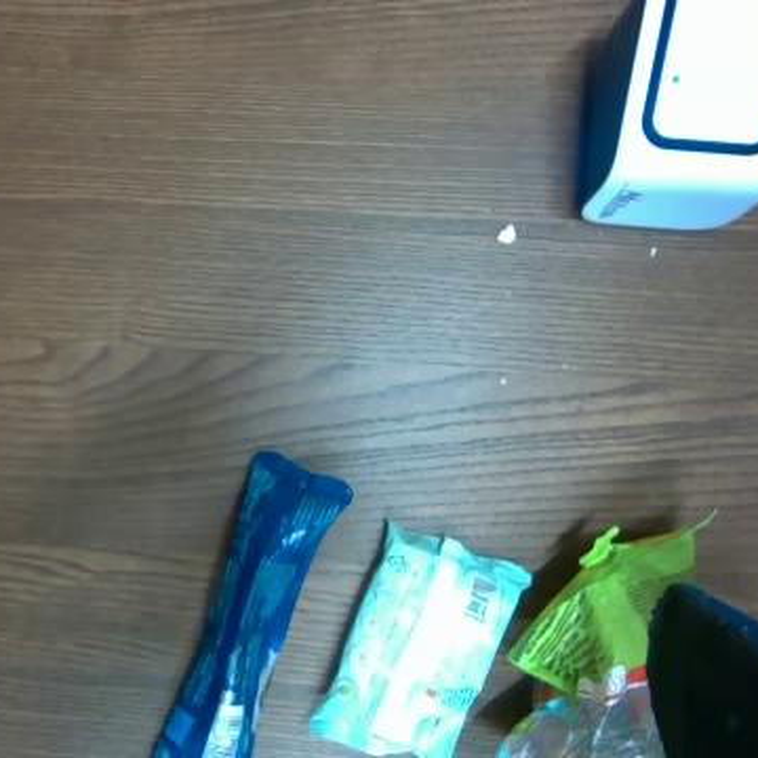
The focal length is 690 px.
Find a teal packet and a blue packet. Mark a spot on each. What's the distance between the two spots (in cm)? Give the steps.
Teal packet: at (441, 599), depth ≈ 37.3 cm
Blue packet: at (297, 502), depth ≈ 37.7 cm
Offset across the image ≈ 9.4 cm
Depth offset = 37.7 − 37.3 = 0.4 cm
Total distance = √(offset across the image² + depth offset²) = √(9.4² + 0.4²) = 9.4 cm
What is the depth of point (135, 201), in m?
0.42
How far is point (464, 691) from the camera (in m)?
0.37
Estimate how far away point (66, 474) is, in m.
0.41
